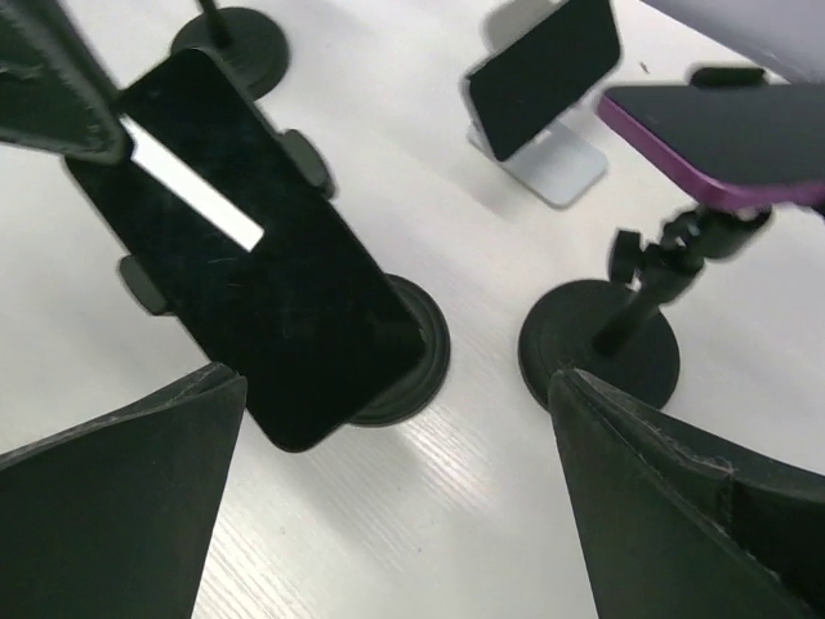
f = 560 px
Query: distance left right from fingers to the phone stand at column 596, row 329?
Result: Right: 137 millimeters
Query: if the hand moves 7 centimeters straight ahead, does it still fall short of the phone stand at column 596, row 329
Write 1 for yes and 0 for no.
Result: 1
